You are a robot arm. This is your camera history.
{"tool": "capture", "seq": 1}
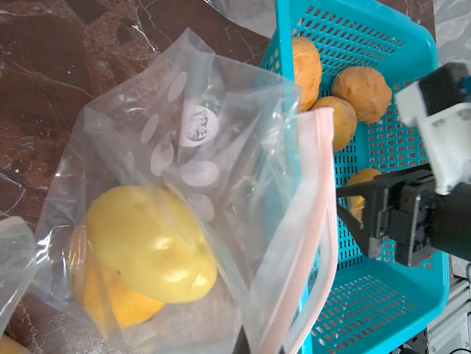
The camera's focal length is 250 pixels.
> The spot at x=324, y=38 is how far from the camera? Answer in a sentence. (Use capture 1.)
The camera is 29.3 centimetres from the spot at x=324, y=38.
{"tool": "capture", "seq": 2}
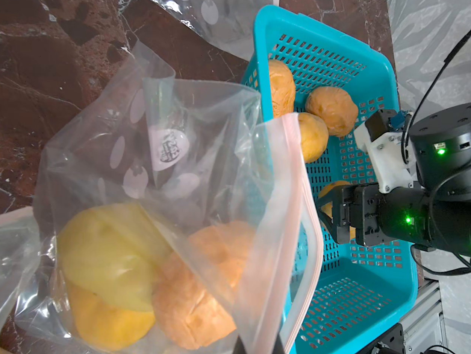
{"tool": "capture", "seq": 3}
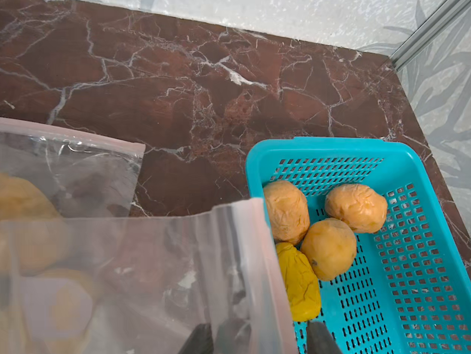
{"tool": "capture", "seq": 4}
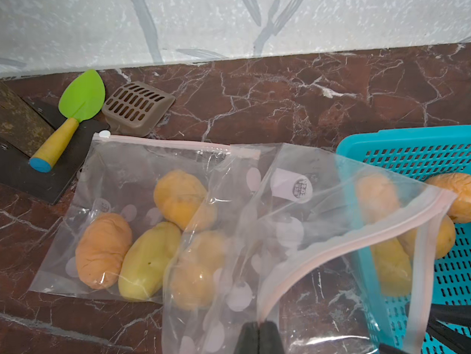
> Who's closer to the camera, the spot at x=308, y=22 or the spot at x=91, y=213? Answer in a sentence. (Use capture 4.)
The spot at x=91, y=213 is closer to the camera.
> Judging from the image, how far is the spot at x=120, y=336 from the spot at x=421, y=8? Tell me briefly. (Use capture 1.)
Approximately 72.4 centimetres.
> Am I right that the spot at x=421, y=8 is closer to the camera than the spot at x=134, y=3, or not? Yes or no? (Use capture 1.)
No
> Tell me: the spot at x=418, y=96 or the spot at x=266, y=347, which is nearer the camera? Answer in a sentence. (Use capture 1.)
The spot at x=266, y=347 is nearer the lens.
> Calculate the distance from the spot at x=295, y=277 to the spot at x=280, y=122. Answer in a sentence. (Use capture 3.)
It comes to 23.7 centimetres.
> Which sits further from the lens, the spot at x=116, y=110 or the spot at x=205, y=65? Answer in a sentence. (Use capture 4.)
The spot at x=205, y=65 is further.
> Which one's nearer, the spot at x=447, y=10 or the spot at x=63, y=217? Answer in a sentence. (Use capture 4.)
The spot at x=63, y=217 is closest.
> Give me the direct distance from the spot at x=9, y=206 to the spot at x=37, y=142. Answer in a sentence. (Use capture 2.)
It comes to 5.6 centimetres.
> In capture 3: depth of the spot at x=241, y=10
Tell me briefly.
Roughly 46.7 centimetres from the viewpoint.
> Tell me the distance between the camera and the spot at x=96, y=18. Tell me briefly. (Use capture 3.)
Around 37.3 centimetres.
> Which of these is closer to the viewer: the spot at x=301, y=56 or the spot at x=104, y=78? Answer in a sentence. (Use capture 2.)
It's the spot at x=104, y=78.
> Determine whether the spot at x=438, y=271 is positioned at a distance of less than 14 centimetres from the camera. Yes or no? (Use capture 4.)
No
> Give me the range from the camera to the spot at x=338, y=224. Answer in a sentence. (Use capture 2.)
I'd estimate 29.4 centimetres.
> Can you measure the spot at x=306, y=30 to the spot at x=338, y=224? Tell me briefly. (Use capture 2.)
21.3 centimetres
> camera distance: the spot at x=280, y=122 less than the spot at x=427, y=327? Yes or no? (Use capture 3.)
No
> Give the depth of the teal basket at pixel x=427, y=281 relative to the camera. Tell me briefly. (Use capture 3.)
Roughly 29.9 centimetres.
